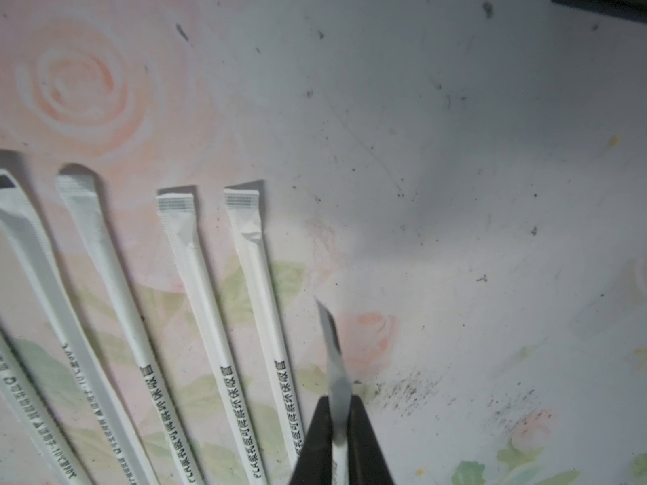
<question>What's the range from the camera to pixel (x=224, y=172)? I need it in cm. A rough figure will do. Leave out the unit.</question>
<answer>11</answer>
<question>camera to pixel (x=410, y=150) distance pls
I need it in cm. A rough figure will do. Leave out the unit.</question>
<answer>11</answer>
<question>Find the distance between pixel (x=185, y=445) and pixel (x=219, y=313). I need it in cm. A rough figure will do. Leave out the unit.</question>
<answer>9</answer>
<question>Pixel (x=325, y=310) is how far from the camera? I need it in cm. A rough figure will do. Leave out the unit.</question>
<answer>14</answer>
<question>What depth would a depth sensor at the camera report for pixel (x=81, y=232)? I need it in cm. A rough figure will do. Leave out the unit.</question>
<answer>11</answer>
